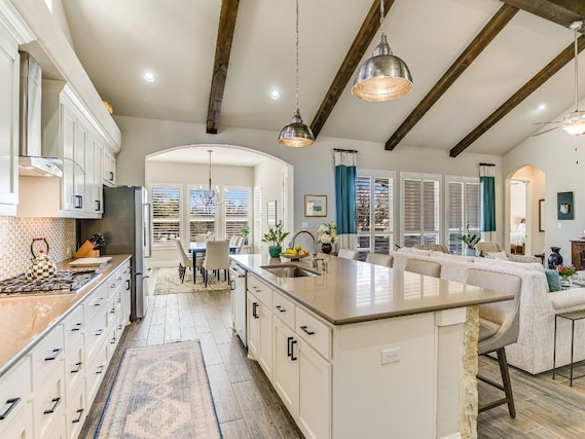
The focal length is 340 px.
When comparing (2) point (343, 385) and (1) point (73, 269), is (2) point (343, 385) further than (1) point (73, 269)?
No

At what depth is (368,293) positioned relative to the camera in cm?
210

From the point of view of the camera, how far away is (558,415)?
2.38 metres

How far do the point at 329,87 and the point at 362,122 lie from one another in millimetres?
1331

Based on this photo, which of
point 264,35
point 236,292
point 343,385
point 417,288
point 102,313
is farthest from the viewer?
point 264,35

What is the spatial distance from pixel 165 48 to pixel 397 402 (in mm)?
4905

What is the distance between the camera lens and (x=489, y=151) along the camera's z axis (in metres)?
8.52

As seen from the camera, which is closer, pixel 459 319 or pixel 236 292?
pixel 459 319

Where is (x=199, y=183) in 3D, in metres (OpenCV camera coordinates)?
(-2.76, -1.08, 10.12)

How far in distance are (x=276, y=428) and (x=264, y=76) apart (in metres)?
4.72

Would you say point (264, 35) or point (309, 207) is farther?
point (309, 207)

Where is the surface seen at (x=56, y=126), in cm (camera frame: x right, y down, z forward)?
(-186, -73, 269)

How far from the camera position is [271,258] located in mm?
3801

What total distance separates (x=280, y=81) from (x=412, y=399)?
486 centimetres

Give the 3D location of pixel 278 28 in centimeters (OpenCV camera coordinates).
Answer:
(-19, -258, 453)

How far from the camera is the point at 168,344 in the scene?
3.81m

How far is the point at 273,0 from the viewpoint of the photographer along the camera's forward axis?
4179mm

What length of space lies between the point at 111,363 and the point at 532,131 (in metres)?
9.57

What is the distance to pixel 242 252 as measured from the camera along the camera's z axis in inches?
409

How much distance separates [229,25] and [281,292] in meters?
3.44

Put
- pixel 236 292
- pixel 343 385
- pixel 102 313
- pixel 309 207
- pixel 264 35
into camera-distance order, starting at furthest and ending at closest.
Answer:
1. pixel 309 207
2. pixel 264 35
3. pixel 236 292
4. pixel 102 313
5. pixel 343 385

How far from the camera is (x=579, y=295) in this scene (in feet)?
10.2

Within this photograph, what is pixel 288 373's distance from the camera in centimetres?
230
